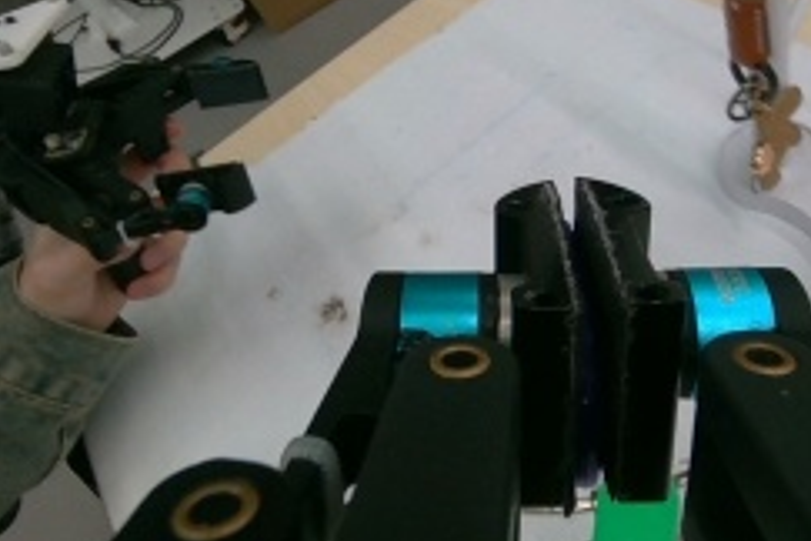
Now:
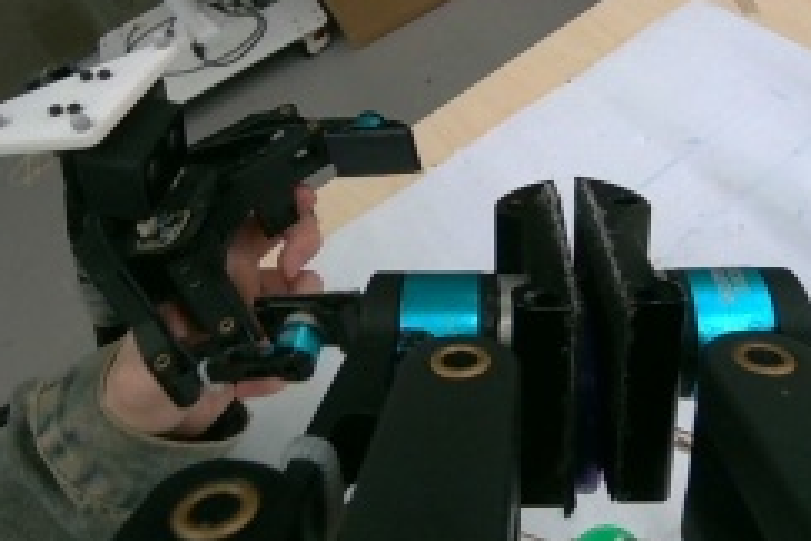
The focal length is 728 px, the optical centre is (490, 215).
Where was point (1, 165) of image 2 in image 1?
out of view
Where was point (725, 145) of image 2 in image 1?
[578, 76]
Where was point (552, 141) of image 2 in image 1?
[422, 86]
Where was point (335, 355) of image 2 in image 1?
[218, 300]
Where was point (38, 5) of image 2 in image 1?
out of view
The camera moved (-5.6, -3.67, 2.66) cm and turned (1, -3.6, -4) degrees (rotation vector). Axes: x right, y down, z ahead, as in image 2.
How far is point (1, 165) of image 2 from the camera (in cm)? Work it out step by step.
In image 1: out of view, so can't triangulate
Estimated depth ~ 227.0 cm
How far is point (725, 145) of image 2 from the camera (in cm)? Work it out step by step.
In image 1: (578, 76)
Lens distortion: small
Without the rotation = (578, 76) rotated by (-1, 3.6, 4) degrees = (634, 96)
Disparity in x = 634 - 725 = -91 px
Pixels from centre = 634 - 490 = 144 px
Depth = (focal length * move right - pixels from centre * move ahead) / disparity = (728 * (-5.6) - 144 * 2.66) / (-91) = (-4076.8 - 383.04) / (-91) = -4459.84 / (-91) = 49.0 cm
